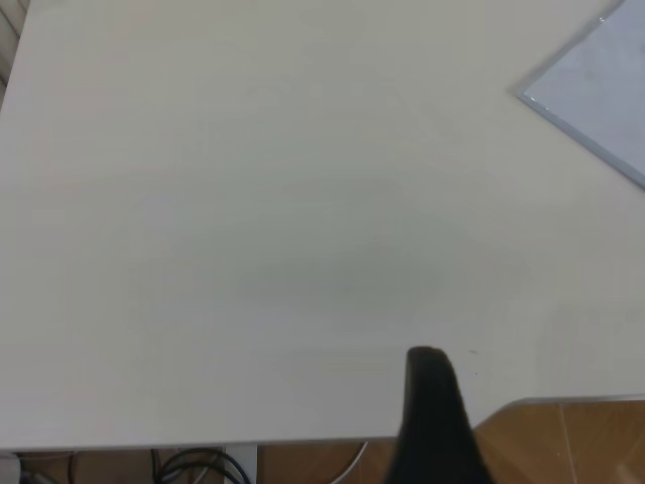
straight-line distance pixel (359,292) to the wooden floor at (563,444): 920mm
pixel (217,71) / pixel (261,120) distance: 75mm
proximity winner the wooden floor at (563,444) vs pixel (207,157): pixel (207,157)
pixel (458,159) camera range: 558mm
pixel (359,292) camera depth: 504mm
